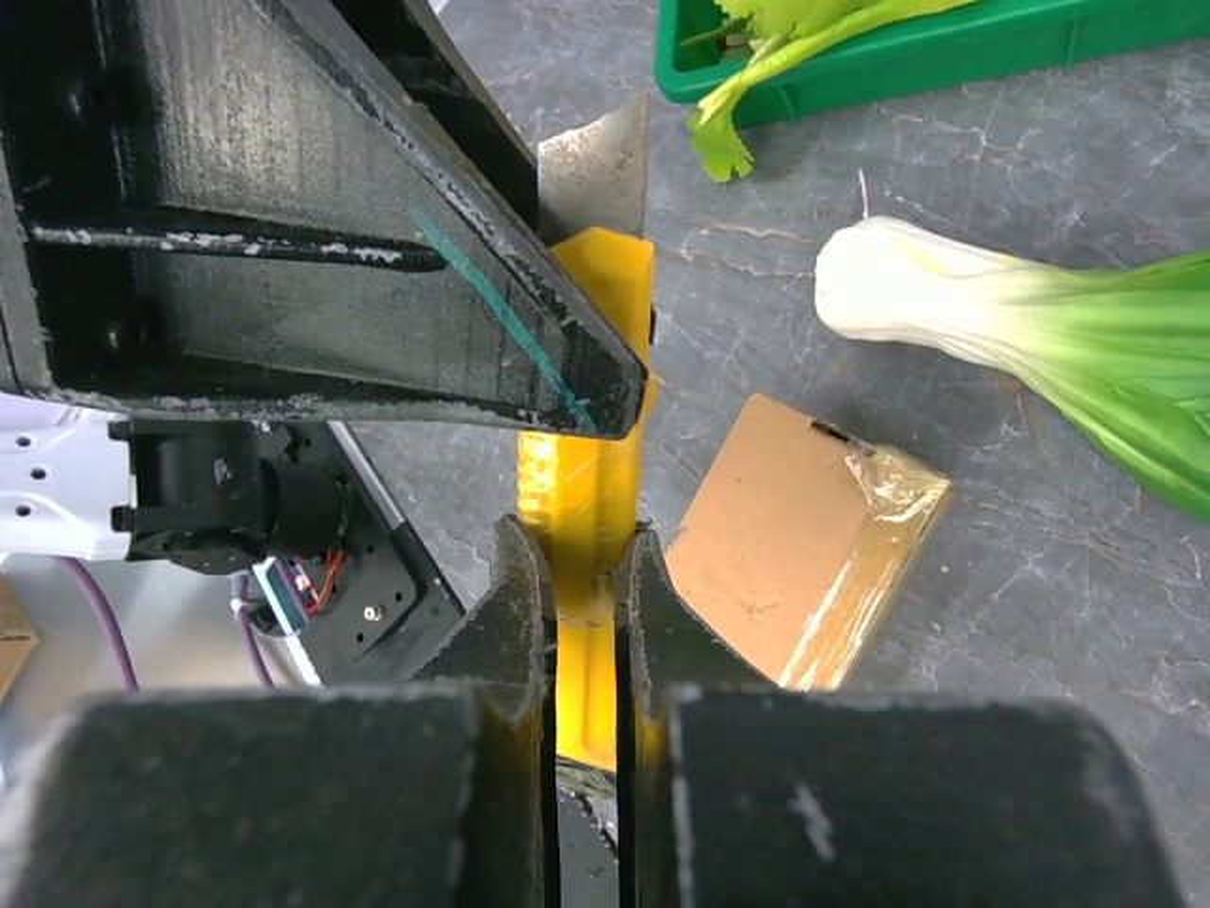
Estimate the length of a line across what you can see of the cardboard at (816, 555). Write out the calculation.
Real span: about 9.3 cm
Opposite edges: (699, 491), (893, 597)
Span in pixels = sqrt((893 - 699)^2 + (597 - 491)^2) = 221 px
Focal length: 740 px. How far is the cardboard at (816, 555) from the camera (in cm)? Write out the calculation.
Distance from the camera = focal length * real span / span in pixels = 740 * 9.3 / 221 = 31.1 cm
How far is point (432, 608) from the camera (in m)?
0.459
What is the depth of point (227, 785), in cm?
3.2
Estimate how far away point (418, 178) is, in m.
0.099
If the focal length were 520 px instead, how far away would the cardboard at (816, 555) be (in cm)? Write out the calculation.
Distance from the camera = focal length * real span / span in pixels = 520 * 9.3 / 221 = 21.9 cm
